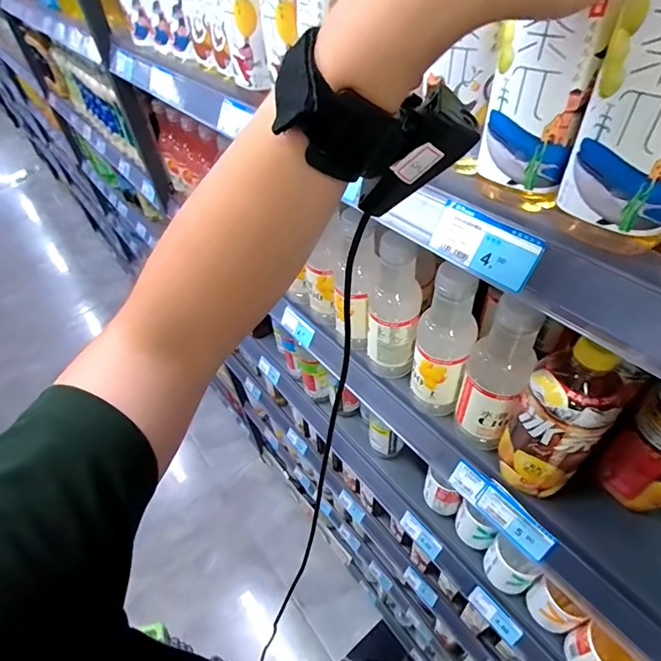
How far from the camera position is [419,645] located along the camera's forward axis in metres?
1.335

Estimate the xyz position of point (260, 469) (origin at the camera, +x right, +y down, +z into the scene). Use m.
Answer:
(-0.306, 0.605, 1.851)

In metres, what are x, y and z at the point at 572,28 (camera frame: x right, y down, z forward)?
(0.125, -0.156, 0.218)

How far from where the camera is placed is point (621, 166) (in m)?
0.224

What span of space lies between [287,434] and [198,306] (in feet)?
3.152

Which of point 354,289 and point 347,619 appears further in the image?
point 347,619

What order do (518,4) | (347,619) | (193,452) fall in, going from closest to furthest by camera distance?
(518,4)
(347,619)
(193,452)

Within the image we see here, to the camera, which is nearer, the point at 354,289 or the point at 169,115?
the point at 354,289

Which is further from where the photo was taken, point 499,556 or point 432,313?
point 499,556

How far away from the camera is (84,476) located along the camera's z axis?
0.223 m

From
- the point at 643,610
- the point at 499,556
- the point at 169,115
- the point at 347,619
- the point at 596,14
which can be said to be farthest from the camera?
the point at 347,619

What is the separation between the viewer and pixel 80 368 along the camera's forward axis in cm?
26.8

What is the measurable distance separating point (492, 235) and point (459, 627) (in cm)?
85.9

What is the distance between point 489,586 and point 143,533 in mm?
1494

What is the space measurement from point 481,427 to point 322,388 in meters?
0.431

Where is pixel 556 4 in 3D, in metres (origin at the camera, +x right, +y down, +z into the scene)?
(0.083, -0.120, 0.156)

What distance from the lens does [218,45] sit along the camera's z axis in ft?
1.695

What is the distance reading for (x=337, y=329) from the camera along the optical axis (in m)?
0.640

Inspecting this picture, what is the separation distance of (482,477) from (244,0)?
0.567 meters

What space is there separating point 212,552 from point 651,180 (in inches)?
72.89

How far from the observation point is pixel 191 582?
161.5 centimetres

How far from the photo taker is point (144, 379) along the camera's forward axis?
265mm

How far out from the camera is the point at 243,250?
239mm
